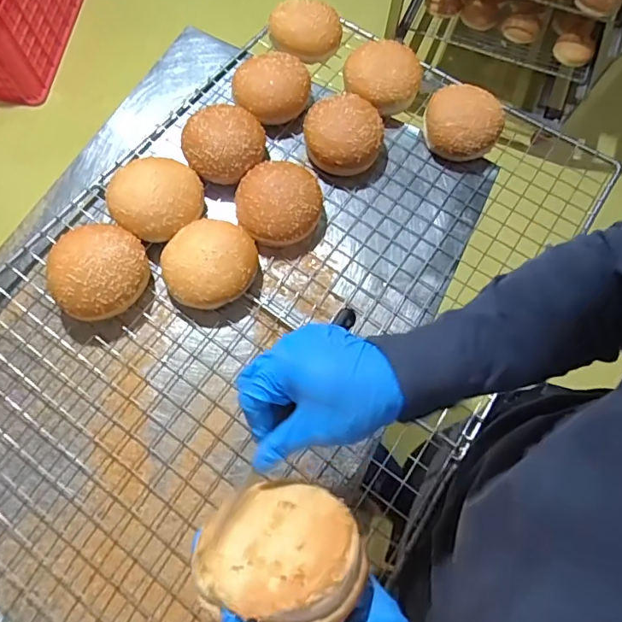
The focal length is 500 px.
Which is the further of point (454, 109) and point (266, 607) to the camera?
point (454, 109)

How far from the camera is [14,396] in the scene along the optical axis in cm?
54.7

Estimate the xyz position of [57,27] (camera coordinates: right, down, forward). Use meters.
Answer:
(-0.887, -0.990, 1.623)

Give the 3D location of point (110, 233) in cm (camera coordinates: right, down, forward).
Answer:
(-22.1, -8.6, 54.1)

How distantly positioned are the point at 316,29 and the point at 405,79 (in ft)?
0.462

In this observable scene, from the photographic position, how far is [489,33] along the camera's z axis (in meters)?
1.321

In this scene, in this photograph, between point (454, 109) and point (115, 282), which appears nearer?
point (115, 282)

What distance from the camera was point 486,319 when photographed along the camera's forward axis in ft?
1.225

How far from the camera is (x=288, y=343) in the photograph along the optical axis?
0.369 m

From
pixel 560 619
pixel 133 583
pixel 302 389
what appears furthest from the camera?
pixel 133 583

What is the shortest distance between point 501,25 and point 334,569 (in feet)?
4.823

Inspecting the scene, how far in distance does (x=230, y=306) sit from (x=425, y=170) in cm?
31.1

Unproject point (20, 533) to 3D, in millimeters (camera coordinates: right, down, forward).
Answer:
(-285, 214, 519)

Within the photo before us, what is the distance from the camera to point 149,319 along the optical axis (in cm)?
57.6

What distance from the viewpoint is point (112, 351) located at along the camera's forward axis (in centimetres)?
56.7

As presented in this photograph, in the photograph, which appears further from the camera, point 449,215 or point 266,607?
point 449,215

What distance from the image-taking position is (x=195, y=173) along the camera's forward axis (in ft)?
1.935

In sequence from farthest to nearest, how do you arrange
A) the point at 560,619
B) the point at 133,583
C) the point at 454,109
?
1. the point at 454,109
2. the point at 133,583
3. the point at 560,619

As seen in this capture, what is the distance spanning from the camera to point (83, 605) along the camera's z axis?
1.667 ft

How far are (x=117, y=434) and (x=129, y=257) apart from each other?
18.7 cm

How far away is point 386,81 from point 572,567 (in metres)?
0.556

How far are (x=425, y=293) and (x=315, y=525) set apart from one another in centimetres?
32.4

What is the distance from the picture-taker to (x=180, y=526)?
1.720 feet
